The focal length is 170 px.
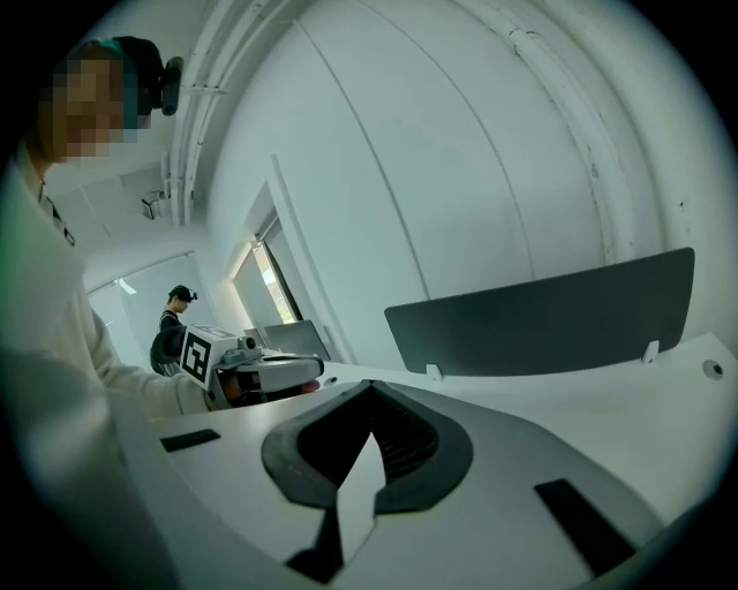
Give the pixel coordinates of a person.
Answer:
[173, 322]

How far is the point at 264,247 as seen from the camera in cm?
132.7

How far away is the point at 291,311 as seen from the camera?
1433mm

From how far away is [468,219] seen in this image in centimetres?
39.5

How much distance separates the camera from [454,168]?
14.31 inches

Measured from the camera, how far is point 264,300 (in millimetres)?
1582

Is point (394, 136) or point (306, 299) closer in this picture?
point (394, 136)

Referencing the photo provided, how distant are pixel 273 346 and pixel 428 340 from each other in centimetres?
128.4

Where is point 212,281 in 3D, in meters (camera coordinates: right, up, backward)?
(-2.184, 0.197, -1.890)

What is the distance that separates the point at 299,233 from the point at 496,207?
0.76 meters

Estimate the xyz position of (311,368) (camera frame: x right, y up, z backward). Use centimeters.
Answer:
(-7.2, -8.7, -19.4)

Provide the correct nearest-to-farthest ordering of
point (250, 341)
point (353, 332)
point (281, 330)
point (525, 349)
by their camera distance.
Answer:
point (250, 341), point (525, 349), point (353, 332), point (281, 330)

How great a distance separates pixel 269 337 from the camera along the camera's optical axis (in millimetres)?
1242

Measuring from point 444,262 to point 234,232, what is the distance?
1567mm

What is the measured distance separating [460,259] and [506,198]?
19.7 centimetres

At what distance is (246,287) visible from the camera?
179.5 centimetres

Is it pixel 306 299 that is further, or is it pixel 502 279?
pixel 306 299

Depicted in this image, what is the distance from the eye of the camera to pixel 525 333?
29.9cm
